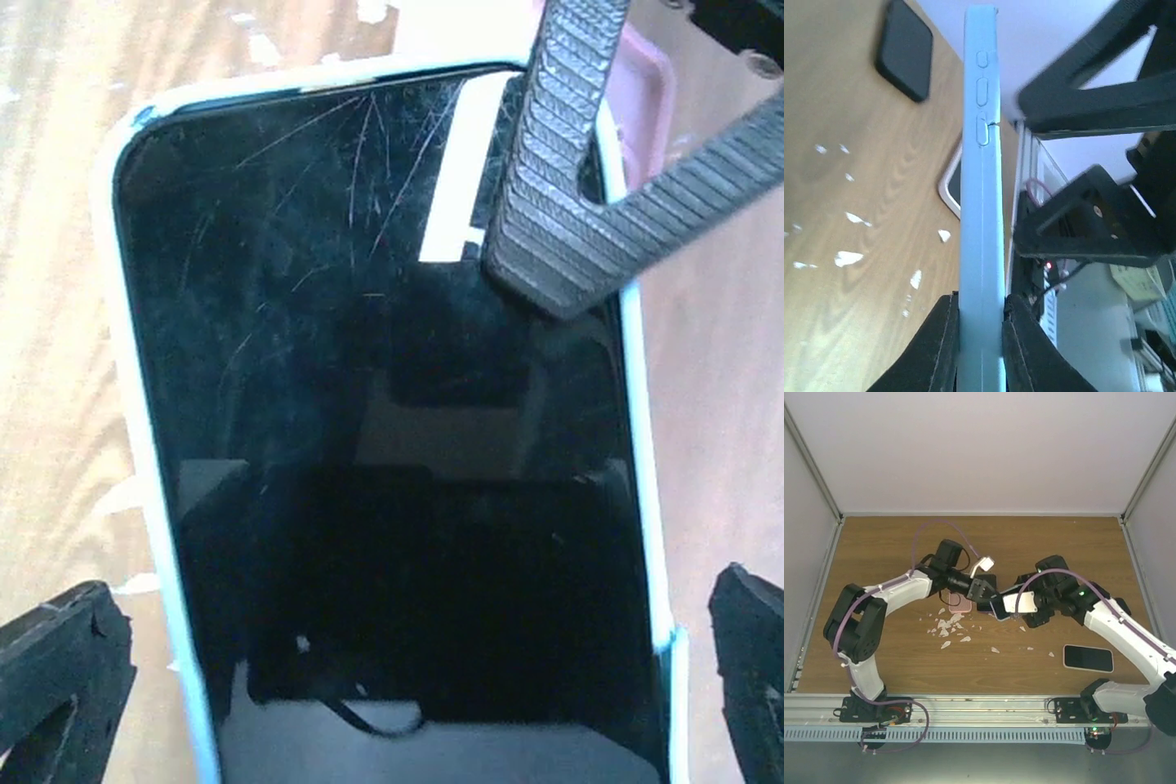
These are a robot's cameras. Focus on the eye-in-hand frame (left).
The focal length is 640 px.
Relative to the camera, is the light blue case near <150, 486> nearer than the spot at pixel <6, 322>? Yes
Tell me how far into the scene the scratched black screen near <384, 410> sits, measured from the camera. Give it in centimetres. Around 9.4 cm.
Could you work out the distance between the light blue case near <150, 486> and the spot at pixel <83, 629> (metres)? It comes to 0.021 m.
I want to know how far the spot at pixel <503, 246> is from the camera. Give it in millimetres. About 87 mm from the camera.
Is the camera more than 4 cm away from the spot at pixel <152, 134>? Yes
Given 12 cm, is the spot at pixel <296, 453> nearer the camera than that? Yes
